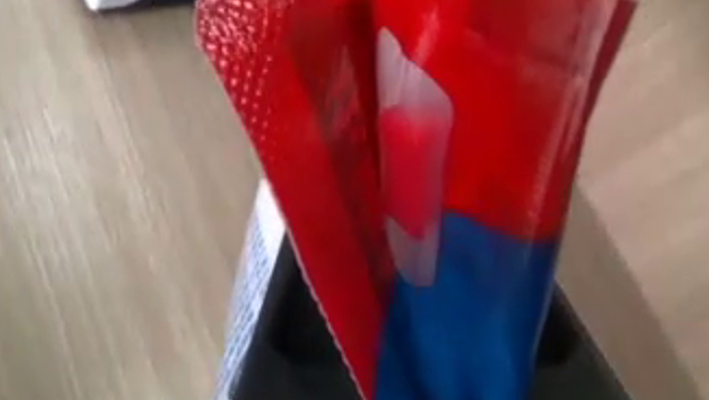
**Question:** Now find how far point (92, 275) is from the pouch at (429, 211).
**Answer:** ~13.2 inches

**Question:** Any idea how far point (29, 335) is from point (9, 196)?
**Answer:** ~3.0 inches

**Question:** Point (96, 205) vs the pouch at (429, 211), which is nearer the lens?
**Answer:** the pouch at (429, 211)

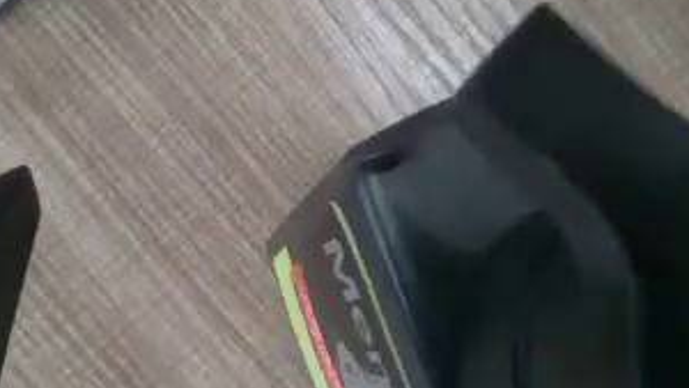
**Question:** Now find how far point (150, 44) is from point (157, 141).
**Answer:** ~0.9 inches

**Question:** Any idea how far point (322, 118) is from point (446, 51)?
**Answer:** ~1.3 inches

